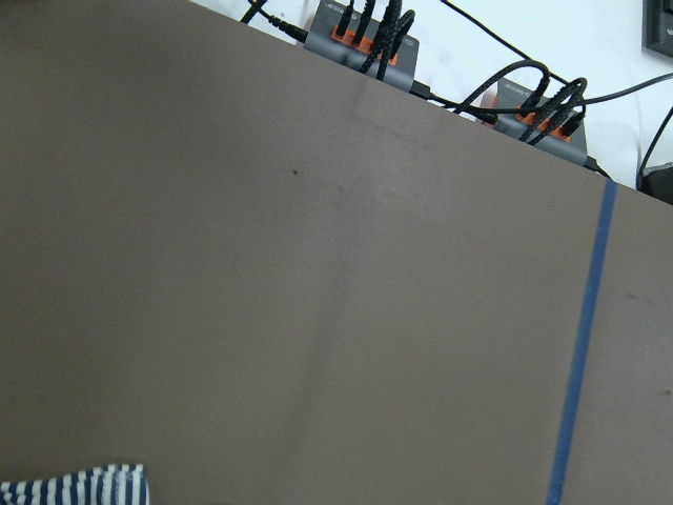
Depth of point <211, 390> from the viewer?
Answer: About 10.1 inches.
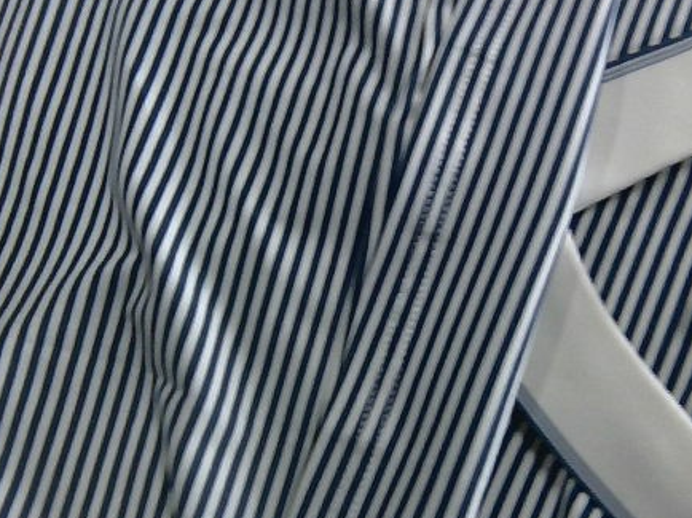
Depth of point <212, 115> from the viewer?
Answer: About 10.9 inches.
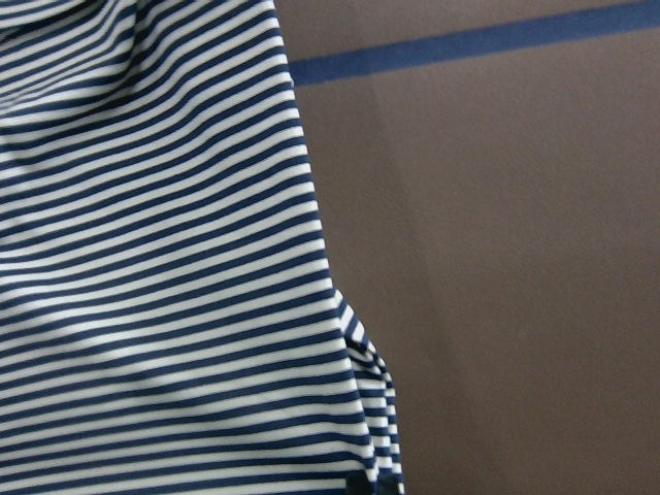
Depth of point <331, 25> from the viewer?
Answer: About 7.1 inches.
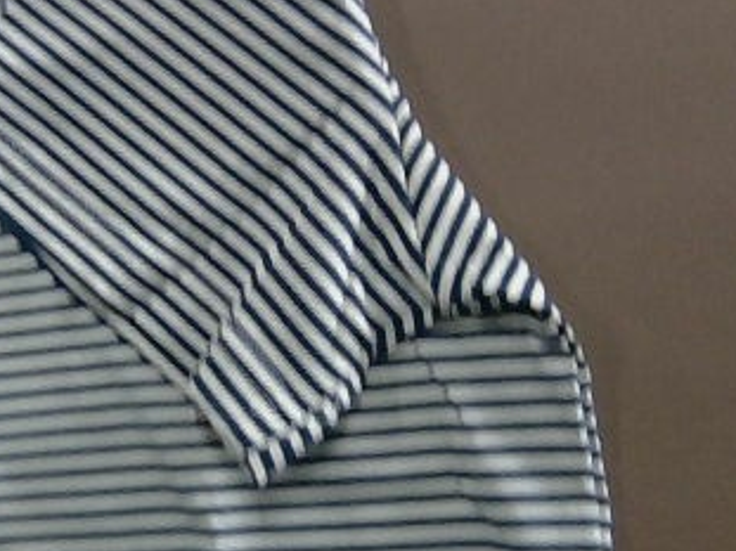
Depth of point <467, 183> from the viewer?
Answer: About 12.4 inches.
